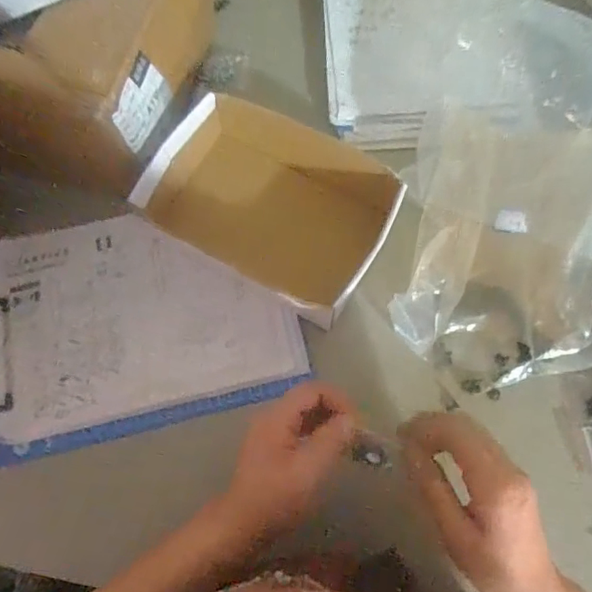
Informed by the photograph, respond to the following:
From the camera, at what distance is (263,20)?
650 mm

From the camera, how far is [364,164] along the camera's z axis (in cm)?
52.0

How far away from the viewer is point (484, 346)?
49.5cm

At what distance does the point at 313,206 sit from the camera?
0.532 metres

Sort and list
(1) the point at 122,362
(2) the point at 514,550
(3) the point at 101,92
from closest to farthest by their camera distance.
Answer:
1. (2) the point at 514,550
2. (3) the point at 101,92
3. (1) the point at 122,362

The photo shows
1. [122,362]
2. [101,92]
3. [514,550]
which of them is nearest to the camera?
[514,550]

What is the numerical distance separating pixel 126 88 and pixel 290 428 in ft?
1.108

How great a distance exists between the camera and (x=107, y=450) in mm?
476

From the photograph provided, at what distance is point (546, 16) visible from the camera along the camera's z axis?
48.9cm

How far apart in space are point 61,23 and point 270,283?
31.1 centimetres

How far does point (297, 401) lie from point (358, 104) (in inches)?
14.22

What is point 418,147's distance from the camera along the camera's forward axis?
0.513 metres

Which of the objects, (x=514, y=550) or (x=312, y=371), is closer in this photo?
(x=514, y=550)

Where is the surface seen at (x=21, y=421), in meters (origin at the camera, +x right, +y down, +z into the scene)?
(-0.259, 0.119, 0.487)

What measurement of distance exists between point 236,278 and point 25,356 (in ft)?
0.720

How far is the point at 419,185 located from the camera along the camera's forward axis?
51.2 cm

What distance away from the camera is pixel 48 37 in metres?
0.471

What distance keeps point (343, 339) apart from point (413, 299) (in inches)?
3.21

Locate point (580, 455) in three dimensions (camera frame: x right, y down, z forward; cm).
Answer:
(26.1, 14.6, 46.6)

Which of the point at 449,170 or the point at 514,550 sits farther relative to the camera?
the point at 449,170

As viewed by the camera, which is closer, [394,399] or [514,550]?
[514,550]

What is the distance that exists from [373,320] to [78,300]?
0.299 meters

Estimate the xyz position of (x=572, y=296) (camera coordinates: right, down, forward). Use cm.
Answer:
(25.3, 0.1, 46.3)
